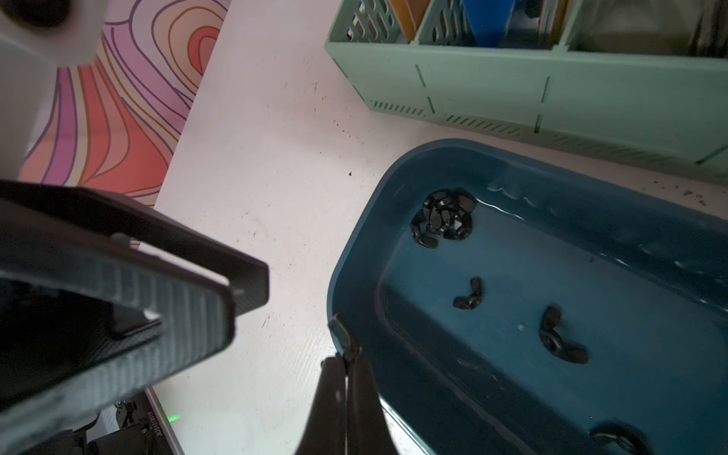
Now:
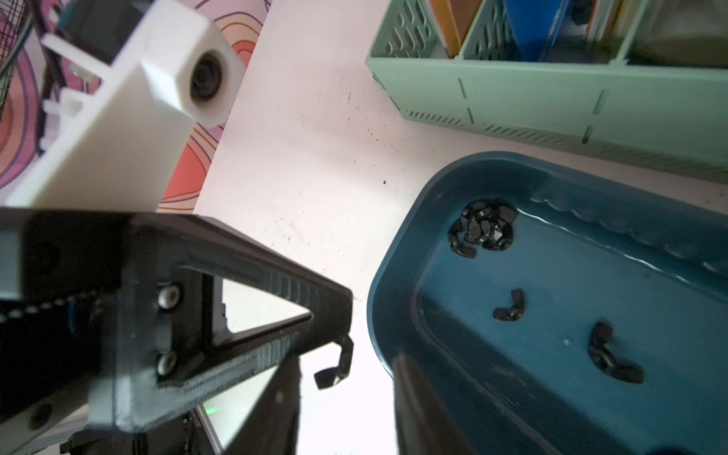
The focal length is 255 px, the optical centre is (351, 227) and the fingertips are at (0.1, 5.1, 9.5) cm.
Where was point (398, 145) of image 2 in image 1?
[363, 136]
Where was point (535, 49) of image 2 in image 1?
[491, 40]
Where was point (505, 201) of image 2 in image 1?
[464, 191]
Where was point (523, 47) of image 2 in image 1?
[479, 38]
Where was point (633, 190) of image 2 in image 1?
[576, 175]
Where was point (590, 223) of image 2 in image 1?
[542, 210]
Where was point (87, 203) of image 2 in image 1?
out of view
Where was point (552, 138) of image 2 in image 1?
[507, 128]
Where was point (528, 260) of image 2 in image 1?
[486, 248]
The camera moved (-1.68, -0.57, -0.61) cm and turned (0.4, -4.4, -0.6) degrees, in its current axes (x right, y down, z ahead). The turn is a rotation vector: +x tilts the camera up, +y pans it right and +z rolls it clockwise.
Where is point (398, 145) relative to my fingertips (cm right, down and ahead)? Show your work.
Same point in image 1: (363, 136)
Lens distortion: small
Corrected for the turn = (363, 136) rotated by (-0.4, 4.4, 0.6) degrees = (384, 138)
Parallax in x = 384 - 398 = -14 px
Pixels from centre = 384 - 351 = 33 px
Depth = (focal length * move right - pixels from centre * move ahead) / parallax = (255 * (-1.68) - 33 * (-0.61)) / (-14) = (-428.4 - (-20.13)) / (-14) = -408.27 / (-14) = 29.2 cm
Right of the camera ≈ 5.3 cm
Down from the camera ≈ -8.8 cm
Offset = (right, down, depth) - fingertips = (5.3, -8.8, 29.2) - (0.1, 5.1, 9.5) = (5.2, -13.9, 19.7) cm
Between the fingers? no
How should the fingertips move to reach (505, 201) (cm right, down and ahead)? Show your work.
Same point in image 1: (464, 191)
Lens distortion: small
Corrected for the turn = (464, 191) rotated by (-0.4, 4.4, 0.6) degrees = (489, 193)
Parallax in x = 489 - 505 = -16 px
Pixels from centre = 489 - 351 = 138 px
Depth = (focal length * move right - pixels from centre * move ahead) / parallax = (255 * (-1.68) - 138 * (-0.61)) / (-16) = (-428.4 - (-84.18)) / (-16) = -344.22 / (-16) = 21.5 cm
Right of the camera = (x - centre x) * depth / focal length = (505 - 351) * 21.5 / 255 = 13.0 cm
Down from the camera = (y - centre y) * depth / focal length = (201 - 227) * 21.5 / 255 = -2.2 cm
Offset = (right, down, depth) - fingertips = (13.0, -2.2, 21.5) - (0.1, 5.1, 9.5) = (12.9, -7.3, 12.0) cm
Between the fingers? no
